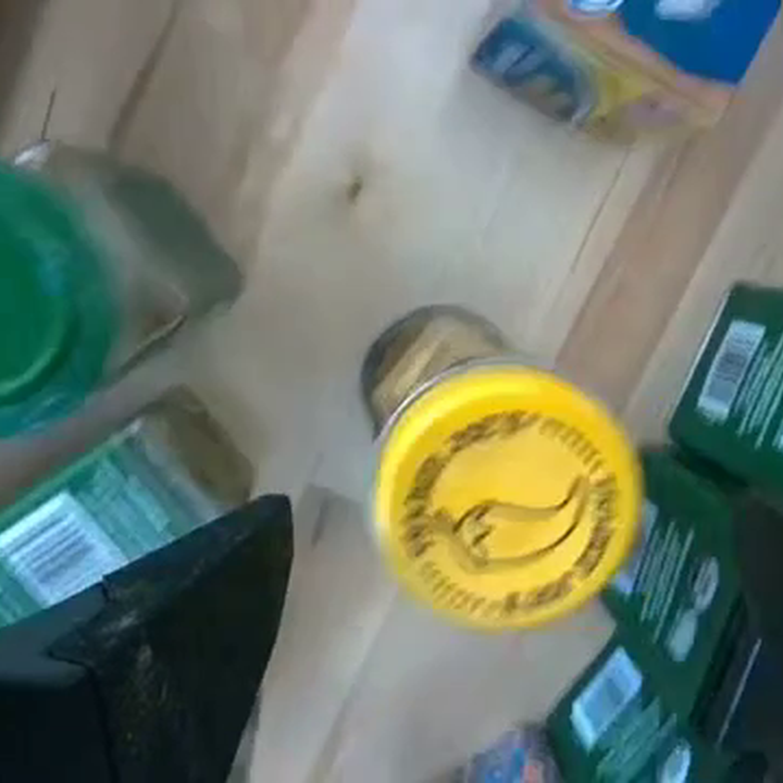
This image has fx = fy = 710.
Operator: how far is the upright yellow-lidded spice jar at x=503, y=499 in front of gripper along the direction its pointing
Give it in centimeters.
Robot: Roughly 2.2 centimeters ahead of the tips.
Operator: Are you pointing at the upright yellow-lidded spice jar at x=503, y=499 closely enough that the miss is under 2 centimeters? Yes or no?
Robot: Yes
